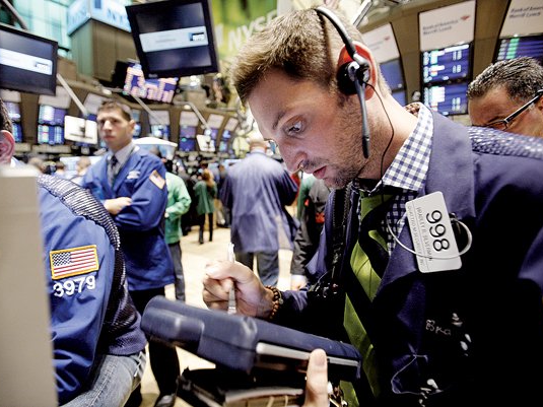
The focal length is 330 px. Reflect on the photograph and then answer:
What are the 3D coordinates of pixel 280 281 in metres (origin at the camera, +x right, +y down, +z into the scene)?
(0.12, 1.08, 4.58)

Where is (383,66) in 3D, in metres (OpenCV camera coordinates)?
(1.73, -2.13, 5.24)

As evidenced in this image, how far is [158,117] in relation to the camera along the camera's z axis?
1054cm

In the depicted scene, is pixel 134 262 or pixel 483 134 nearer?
pixel 483 134

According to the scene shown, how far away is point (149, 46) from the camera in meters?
3.38

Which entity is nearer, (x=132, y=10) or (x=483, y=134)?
(x=483, y=134)

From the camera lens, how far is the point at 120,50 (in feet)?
47.0

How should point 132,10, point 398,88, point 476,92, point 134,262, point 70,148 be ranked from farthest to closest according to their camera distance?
point 70,148, point 398,88, point 132,10, point 134,262, point 476,92

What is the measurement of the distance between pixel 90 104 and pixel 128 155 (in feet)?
23.1

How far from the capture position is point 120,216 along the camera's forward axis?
2.31m

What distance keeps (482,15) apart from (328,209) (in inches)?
175

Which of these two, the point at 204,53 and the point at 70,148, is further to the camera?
the point at 70,148

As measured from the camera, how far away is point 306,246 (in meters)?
2.83

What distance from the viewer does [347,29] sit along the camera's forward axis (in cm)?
93

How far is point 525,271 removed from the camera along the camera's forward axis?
0.62 metres

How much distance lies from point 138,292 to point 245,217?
1.32 meters

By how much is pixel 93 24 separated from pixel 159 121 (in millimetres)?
6918

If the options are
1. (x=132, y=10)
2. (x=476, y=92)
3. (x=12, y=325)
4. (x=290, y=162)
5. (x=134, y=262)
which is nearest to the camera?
(x=12, y=325)

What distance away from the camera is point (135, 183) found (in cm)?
247

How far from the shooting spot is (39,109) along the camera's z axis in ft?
23.5

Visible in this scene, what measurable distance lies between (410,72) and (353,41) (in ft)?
15.2

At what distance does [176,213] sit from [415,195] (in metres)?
3.06

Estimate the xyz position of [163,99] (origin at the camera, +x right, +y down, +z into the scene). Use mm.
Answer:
(-3160, -3030, 9595)
